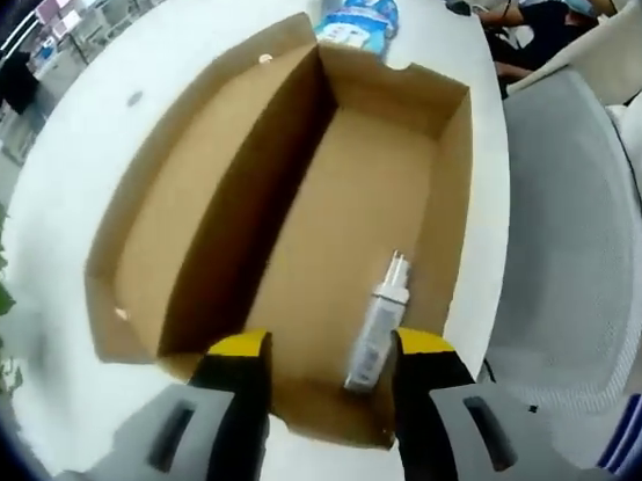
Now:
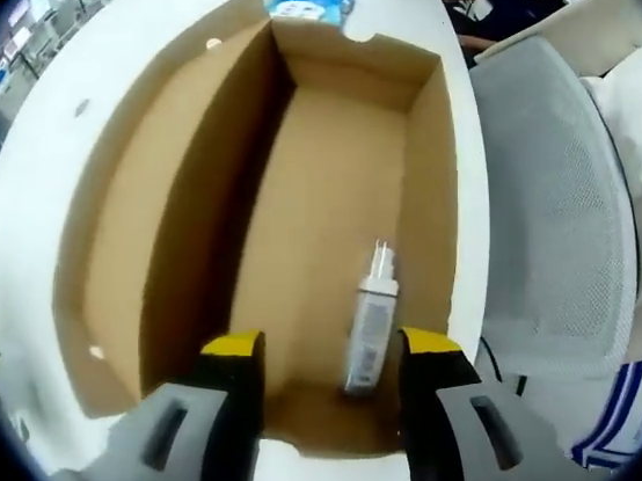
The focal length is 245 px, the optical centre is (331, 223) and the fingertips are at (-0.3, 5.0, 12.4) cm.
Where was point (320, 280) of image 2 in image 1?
[339, 283]
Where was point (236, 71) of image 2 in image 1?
[284, 89]
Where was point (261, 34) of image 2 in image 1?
[308, 56]
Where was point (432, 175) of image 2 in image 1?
[450, 197]
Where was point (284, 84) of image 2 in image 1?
[327, 103]
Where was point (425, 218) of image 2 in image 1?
[440, 235]
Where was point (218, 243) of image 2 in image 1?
[252, 240]
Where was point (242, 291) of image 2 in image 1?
[267, 283]
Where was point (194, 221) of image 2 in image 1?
[233, 218]
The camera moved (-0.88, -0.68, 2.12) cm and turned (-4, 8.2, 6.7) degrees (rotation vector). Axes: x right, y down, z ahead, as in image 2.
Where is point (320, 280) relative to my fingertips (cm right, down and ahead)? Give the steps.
In image 1: (339, 283)
Lens distortion: small
Without the rotation = (339, 283) rotated by (4, -8.2, -6.7) degrees = (310, 266)
Shift in y = 266 - 280 = -14 px
Pixels from centre = 266 - 223 = 43 px
Depth = (focal length · move down - pixels from centre · move ahead) / shift = (245 · (-0.68) - 43 · 2.12) / (-14) = (-166.6 - 91.16) / (-14) = -257.76 / (-14) = 18.4 cm
Right of the camera = (x - centre x) · depth / focal length = (320 - 331) · 18.4 / 245 = -0.8 cm
Down from the camera = (y - centre y) · depth / focal length = (280 - 223) · 18.4 / 245 = 4.3 cm
From the fingertips = (right, down, depth) - fingertips = (-0.8, 4.3, 18.4) - (-0.3, 5.0, 12.4) = (-0.5, -0.7, 6.0) cm
Is that point where the fingertips would close? no
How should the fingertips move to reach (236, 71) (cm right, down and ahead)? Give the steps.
In image 1: (284, 89)
Lens distortion: too large to triangulate
Depth by eye ≈ 13.7 cm
Right of the camera ≈ -6.6 cm
Down from the camera ≈ -10.6 cm
From the fingertips = (right, down, depth) - fingertips = (-6.6, -10.6, 13.7) - (-0.3, 5.0, 12.4) = (-6.3, -15.6, 1.3) cm
Is that point where the fingertips would close? no
